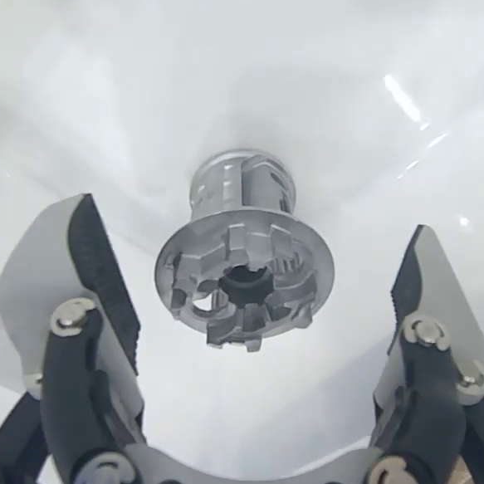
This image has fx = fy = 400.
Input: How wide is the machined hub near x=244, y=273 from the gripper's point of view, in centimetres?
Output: I'd put it at 4.4 centimetres.
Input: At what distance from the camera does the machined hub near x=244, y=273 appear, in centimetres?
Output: Somewhere near 11.0 centimetres.
